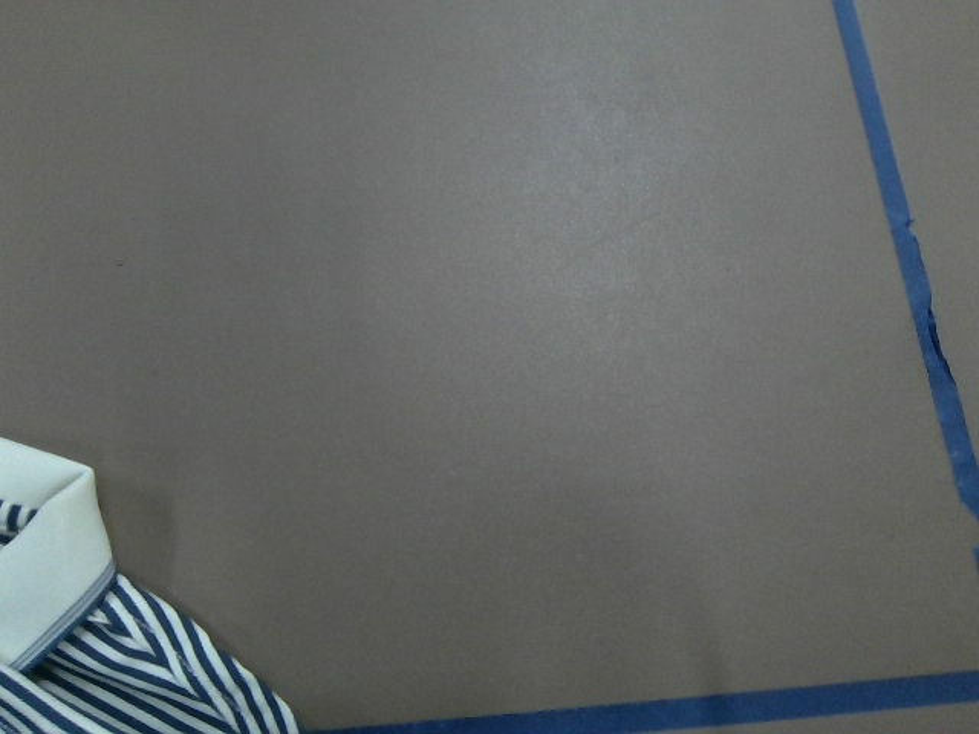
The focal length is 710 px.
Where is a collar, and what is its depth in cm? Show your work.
Location: (55, 565)
Edges: (57, 456), (57, 643)
Apparent size = 643 - 456 = 187 px
Real size ≈ 6.5 cm
Depth = focal length * real size / apparent size = 710 * 6.5 / 187 = 24.7 cm
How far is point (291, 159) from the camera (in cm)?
30.6
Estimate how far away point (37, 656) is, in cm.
24.0
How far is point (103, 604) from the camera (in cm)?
25.0
